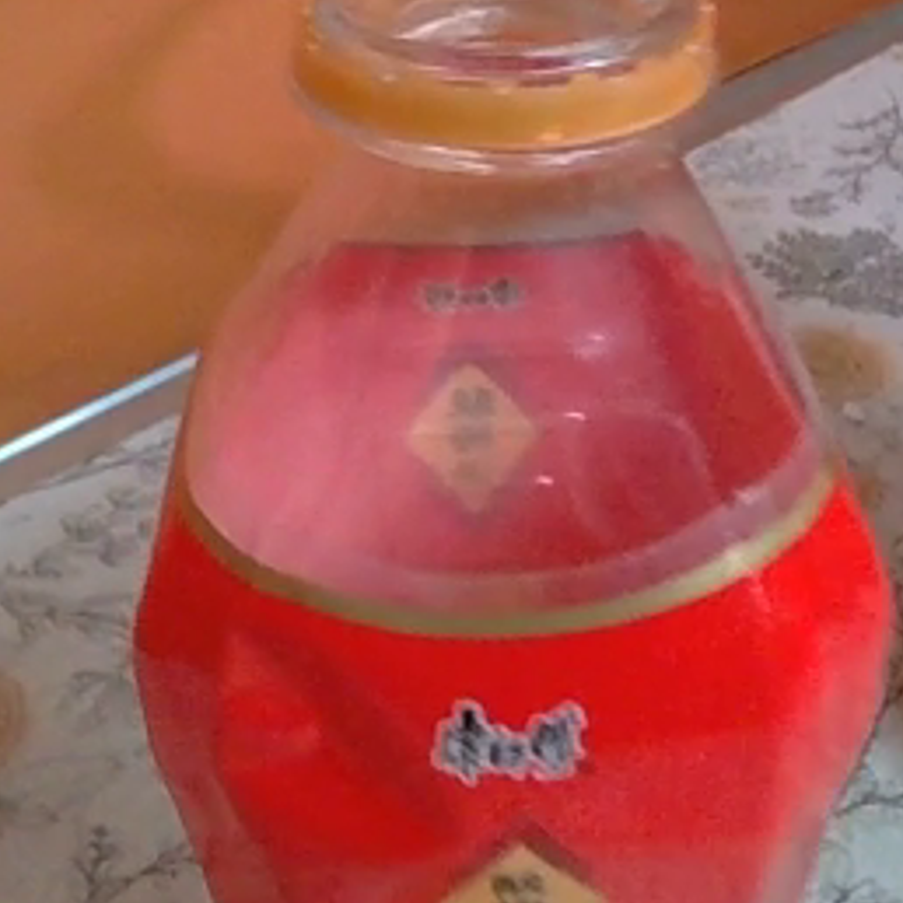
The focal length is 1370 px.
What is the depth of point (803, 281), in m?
0.459
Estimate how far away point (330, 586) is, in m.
0.096
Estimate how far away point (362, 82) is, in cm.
9.1
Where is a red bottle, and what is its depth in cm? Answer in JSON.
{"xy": [512, 628], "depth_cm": 9.6}
